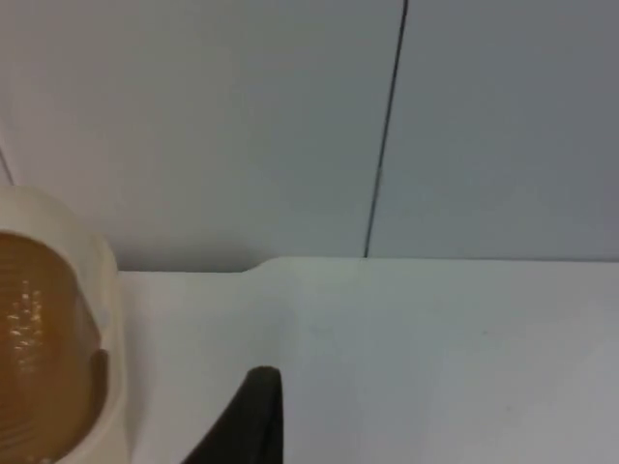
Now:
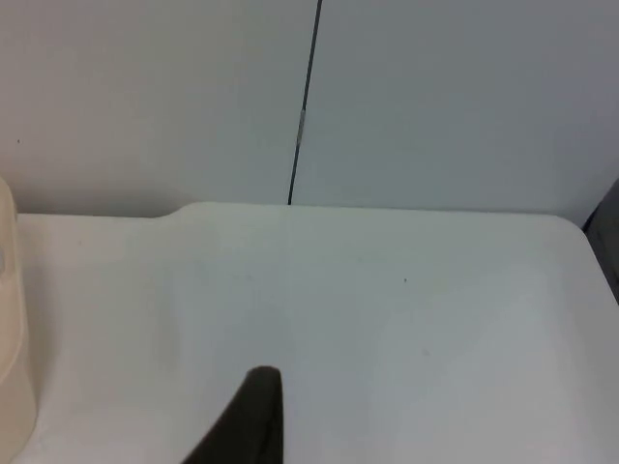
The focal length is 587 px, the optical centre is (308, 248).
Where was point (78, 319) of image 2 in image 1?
[169, 372]
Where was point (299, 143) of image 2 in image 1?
[375, 198]
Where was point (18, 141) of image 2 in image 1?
[117, 206]
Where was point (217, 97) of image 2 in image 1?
[296, 158]
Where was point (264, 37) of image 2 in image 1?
[341, 102]
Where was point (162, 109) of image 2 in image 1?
[245, 172]
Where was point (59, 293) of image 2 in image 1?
[151, 347]
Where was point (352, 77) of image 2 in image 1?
[427, 134]
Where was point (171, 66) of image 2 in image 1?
[255, 132]
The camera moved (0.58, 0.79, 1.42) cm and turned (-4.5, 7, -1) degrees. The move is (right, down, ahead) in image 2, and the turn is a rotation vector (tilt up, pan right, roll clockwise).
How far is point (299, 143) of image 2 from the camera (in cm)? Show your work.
Match in image 1: (375, 198)
Lens distortion: small
With the camera's turn undone = (375, 198) rotated by (4.5, -7, 1) degrees = (305, 152)
Disparity in y = 152 - 143 = 9 px, too small to triangulate
Depth by eye ≈ 65.6 cm
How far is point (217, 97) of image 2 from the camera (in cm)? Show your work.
Match in image 1: (296, 158)
Lens distortion: small
With the camera's turn undone = (296, 158) rotated by (4.5, -7, 1) degrees = (225, 108)
Disparity in y = 108 - 97 = 11 px
Pixels from centre = 108 - 248 = -140 px
Depth = (focal length × move down - pixels from centre × move ahead) / disparity = (587 × 0.79 - (-140) × 1.42) / 11 = (463.73 - (-198.8)) / 11 = 662.53 / 11 = 60.2 cm
